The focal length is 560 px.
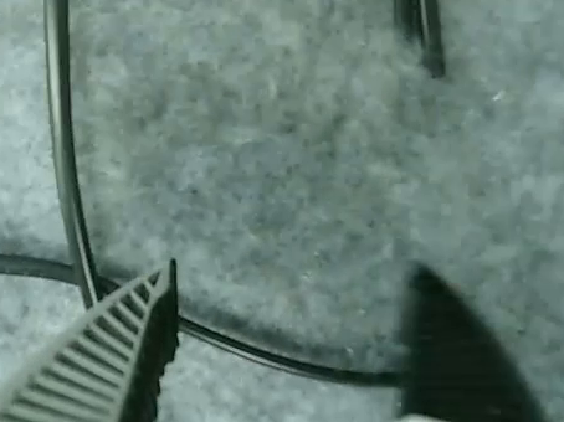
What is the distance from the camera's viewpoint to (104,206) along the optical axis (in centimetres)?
12.5

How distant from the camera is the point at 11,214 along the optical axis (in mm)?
127

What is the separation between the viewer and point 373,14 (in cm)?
11.4

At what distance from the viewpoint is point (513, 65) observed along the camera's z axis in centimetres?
11.8

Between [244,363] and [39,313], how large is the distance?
51mm

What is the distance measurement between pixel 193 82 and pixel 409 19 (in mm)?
45

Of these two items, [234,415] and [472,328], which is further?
[234,415]

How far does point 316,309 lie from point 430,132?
0.048 metres

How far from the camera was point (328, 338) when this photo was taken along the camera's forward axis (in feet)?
0.451

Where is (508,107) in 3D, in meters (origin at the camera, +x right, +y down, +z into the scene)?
(0.046, -0.021, 0.120)

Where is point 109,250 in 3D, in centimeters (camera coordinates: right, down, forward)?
(-4.0, 0.9, 12.9)

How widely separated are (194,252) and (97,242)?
0.074ft

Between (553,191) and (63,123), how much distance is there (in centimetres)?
10.3

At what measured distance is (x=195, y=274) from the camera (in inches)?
5.17

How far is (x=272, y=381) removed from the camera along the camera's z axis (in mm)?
140

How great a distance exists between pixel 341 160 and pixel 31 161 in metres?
0.069

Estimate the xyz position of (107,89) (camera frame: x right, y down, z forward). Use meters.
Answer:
(-0.037, -0.026, 0.117)

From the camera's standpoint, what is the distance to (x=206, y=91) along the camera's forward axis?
11.8 centimetres

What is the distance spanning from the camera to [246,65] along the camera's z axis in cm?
11.6
